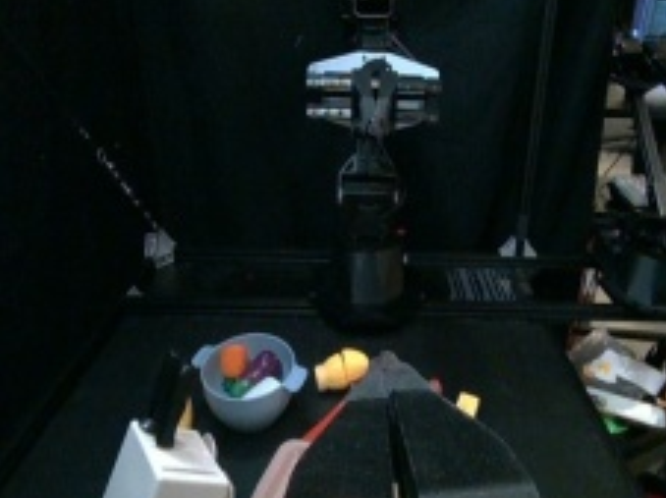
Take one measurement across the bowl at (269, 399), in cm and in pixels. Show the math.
Physical size ≈ 12.1 cm
Edge pixels: (211, 404), (290, 348)
Apparent size = √((290 − 211)² + (404 − 348)²) = 97 px
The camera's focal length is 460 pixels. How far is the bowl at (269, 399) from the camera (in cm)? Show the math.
Distance = focal length × physical size / apparent size = 460 × 12.1 / 97 = 57.4 cm
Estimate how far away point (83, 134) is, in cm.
72.3
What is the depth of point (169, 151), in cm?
92.9
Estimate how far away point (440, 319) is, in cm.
78.6
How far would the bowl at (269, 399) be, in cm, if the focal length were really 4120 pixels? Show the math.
Distance = focal length × physical size / apparent size = 4120 × 12.1 / 97 = 513.9 cm
